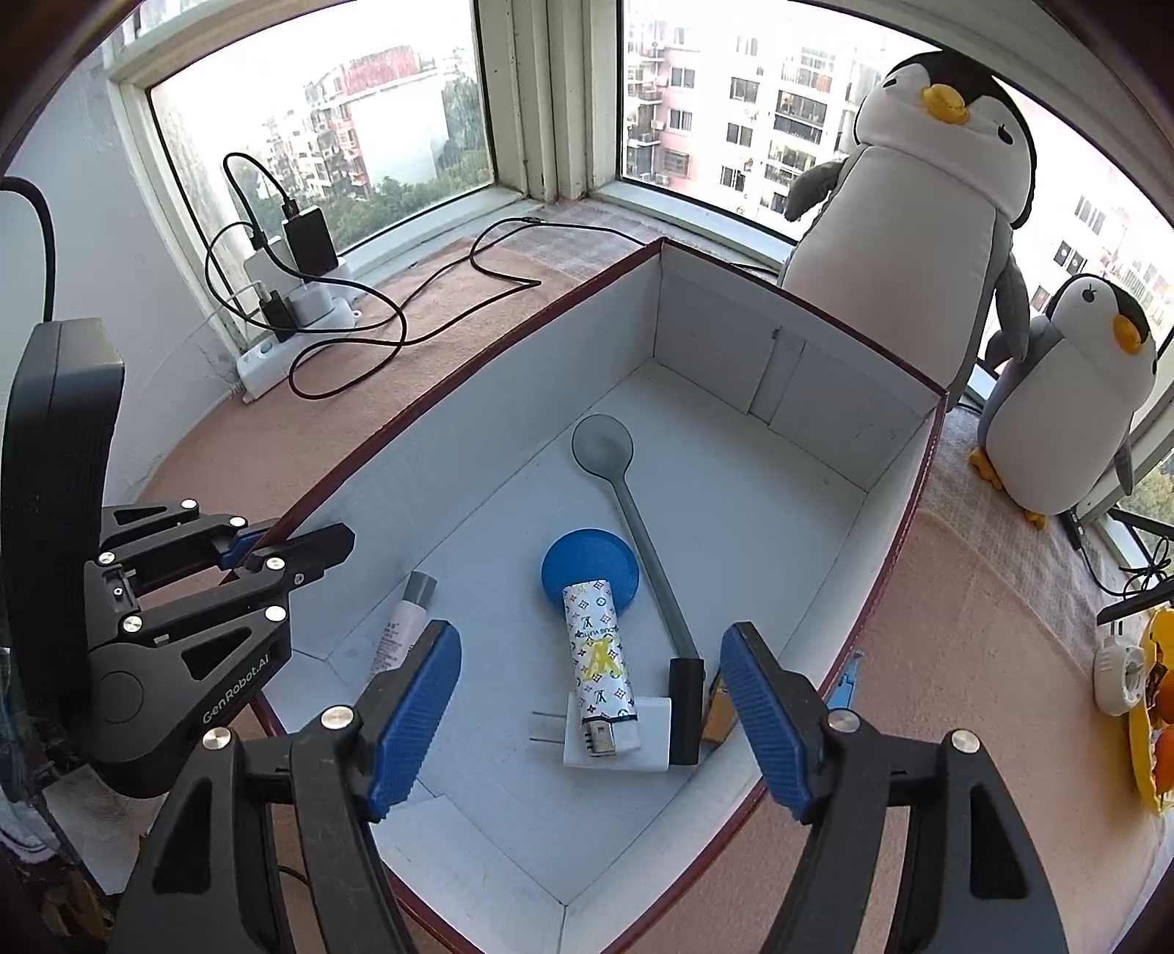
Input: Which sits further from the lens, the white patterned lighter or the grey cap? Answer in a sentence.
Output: That's the grey cap.
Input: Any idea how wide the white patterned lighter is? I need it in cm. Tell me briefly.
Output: 2.2 cm, roughly.
